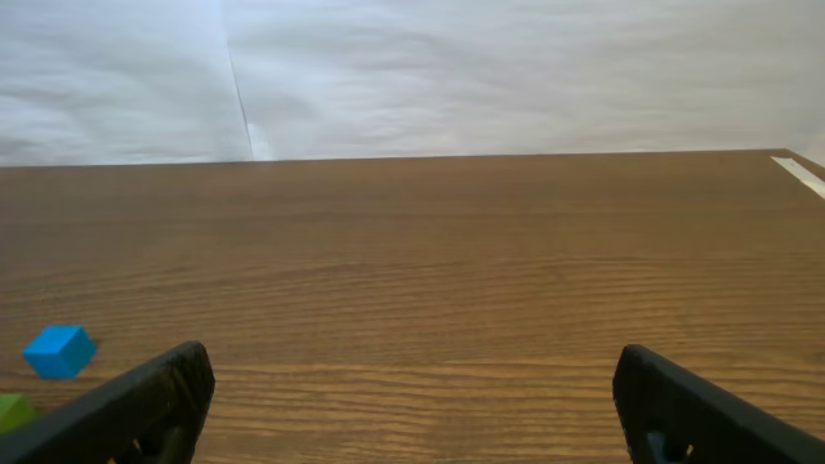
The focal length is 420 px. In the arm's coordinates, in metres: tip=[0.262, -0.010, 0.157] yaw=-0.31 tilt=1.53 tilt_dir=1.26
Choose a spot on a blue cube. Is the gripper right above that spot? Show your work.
Blue cube: at (58, 348)
Spot straight below the gripper: below the picture
Error right in the picture ≈ -0.256 m
Error up in the picture ≈ 0.141 m
Picture right, in the arm's axes = (cos(yaw), sin(yaw)) = (cos(-0.31), sin(-0.31)) = (0.952, -0.305)
Picture up, in the arm's axes = (-sin(yaw), cos(yaw)) = (0.305, 0.952)
Move = error right × picture right + error up × picture up = -0.256 × (0.952, -0.305) + 0.141 × (0.305, 0.952) = (-0.201, 0.212) m
Target = tip + move = (0.262, -0.010) + (-0.201, 0.212) = (0.061, 0.202) m
Distance to move = √((-0.201)² + 0.212²) = 0.292 m
Lined up (within 0.02 m)? 0.292 ≥ 0.02, so no
